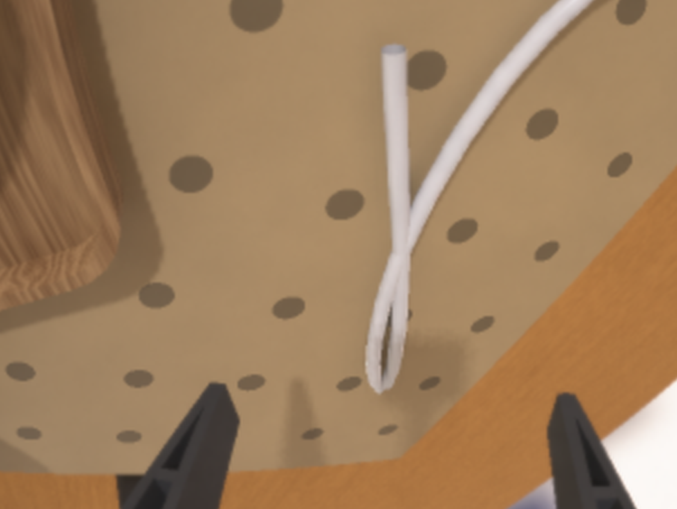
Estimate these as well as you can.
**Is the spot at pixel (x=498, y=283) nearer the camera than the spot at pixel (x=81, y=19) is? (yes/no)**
no

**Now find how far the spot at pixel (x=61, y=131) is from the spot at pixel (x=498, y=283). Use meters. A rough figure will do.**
0.18

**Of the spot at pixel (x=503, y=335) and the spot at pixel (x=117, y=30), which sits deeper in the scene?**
spot at pixel (x=503, y=335)

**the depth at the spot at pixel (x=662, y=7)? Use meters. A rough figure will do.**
0.13

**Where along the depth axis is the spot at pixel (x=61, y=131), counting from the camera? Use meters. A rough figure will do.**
0.12

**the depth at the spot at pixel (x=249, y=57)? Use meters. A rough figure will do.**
0.12

